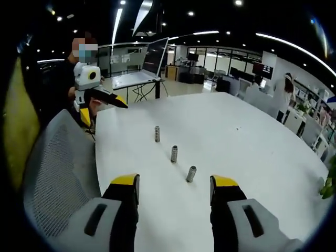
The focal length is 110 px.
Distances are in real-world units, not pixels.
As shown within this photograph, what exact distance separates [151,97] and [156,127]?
101.99 inches

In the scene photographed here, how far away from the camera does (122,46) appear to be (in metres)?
4.151

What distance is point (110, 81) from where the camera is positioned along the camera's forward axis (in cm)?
428.3

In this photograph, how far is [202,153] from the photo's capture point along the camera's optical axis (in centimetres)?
34.0

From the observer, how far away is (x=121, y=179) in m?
0.086

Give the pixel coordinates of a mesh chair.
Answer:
[57, 173]

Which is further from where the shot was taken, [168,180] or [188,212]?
[168,180]

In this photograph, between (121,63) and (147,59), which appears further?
(121,63)

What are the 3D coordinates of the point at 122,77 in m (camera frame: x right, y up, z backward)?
(-0.344, 0.360, -0.664)

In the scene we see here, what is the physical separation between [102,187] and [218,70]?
5.896 metres

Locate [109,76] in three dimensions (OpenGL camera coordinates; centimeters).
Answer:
(-332.9, 275.9, -468.0)

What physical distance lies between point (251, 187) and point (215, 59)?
6250mm

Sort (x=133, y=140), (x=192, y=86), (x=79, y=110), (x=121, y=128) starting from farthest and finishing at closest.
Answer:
(x=192, y=86) → (x=121, y=128) → (x=133, y=140) → (x=79, y=110)

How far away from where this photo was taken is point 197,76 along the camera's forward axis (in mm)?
4659

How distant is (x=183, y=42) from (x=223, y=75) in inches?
115.18

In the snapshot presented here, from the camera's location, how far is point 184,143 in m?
0.375

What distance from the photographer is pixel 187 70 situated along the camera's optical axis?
452.6cm

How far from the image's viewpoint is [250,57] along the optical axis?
3761 mm
